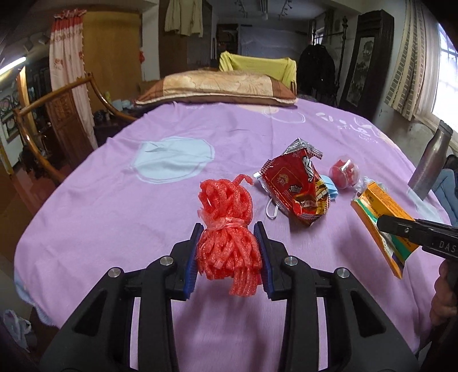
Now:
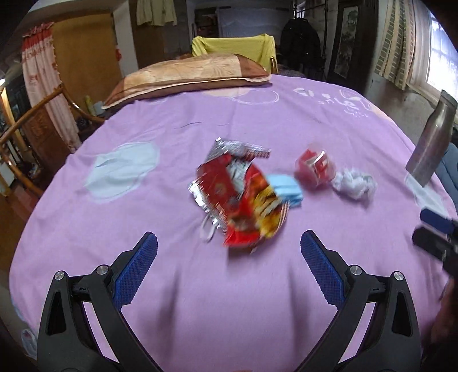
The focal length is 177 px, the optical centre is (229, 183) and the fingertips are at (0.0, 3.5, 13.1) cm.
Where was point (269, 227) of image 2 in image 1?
[320, 209]
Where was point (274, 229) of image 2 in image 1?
[322, 212]
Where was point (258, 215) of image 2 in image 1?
[316, 197]
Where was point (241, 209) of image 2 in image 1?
[309, 189]
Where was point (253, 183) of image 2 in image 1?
[315, 173]
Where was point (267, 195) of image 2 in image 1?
[320, 185]
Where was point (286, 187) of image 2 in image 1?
[328, 183]
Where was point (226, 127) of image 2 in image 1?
[267, 137]
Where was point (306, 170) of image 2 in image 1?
[339, 175]
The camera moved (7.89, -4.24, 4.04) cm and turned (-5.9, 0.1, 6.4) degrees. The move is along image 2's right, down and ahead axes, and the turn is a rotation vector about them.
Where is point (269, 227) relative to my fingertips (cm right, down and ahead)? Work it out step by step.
In image 1: (320, 209)
Lens distortion: too large to triangulate
Depth ≈ 15.7 cm
Right of the camera ≈ 3.7 cm
Down from the camera ≈ 4.0 cm
From the fingertips = (right, down, depth) - fingertips = (3.7, 4.0, 15.7) - (0.0, 3.5, 13.1) = (3.7, 0.5, 2.6) cm
Is that point where the fingertips would close? no
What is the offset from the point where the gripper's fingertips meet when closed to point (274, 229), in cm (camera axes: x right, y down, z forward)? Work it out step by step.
In image 1: (322, 212)
Lens distortion: too large to triangulate
Depth ≈ 15.9 cm
Right of the camera ≈ 4.2 cm
Down from the camera ≈ 4.4 cm
From the fingertips = (right, down, depth) - fingertips = (4.2, 4.4, 15.9) - (0.0, 3.5, 13.1) = (4.2, 0.9, 2.8) cm
Is that point where the fingertips would close? no
